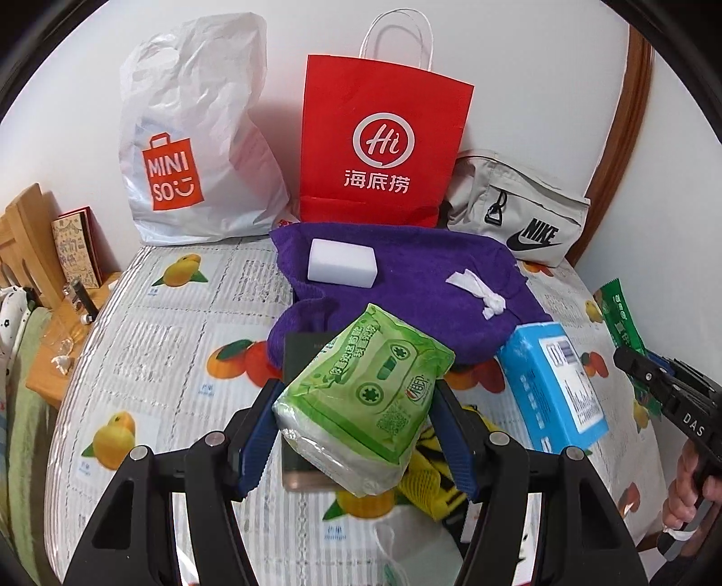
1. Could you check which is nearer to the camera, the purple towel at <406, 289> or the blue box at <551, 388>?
the blue box
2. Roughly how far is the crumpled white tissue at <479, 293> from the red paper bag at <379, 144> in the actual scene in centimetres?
25.0 cm
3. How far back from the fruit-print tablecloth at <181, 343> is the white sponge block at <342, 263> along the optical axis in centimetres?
6.5 cm
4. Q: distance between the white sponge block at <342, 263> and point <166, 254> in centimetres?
27.2 cm
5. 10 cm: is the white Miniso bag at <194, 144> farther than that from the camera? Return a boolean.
true
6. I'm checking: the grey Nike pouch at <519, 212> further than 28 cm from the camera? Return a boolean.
true
